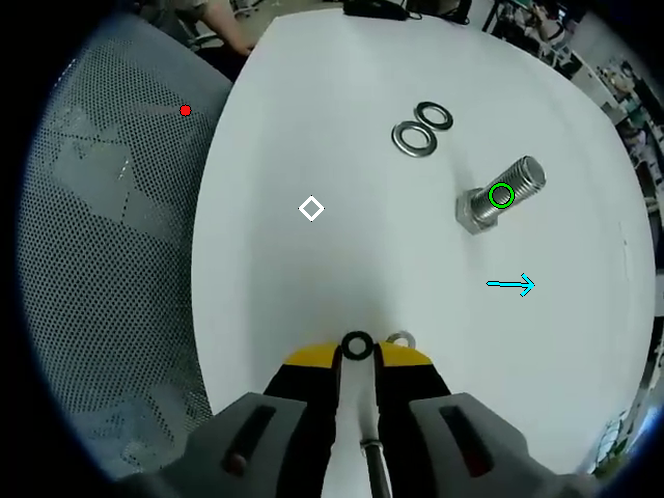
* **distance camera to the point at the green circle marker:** 4 inches
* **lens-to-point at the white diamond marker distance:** 6 inches
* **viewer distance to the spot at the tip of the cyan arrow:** 5 inches
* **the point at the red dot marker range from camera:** 5 inches
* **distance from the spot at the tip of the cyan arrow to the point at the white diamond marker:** 7 inches
